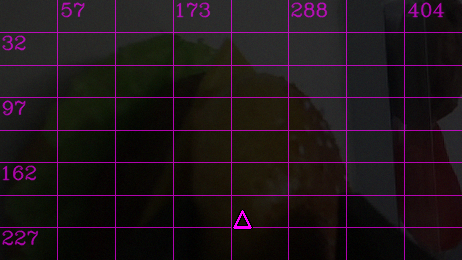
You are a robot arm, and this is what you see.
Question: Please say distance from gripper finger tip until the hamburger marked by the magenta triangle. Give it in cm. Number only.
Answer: 2.2

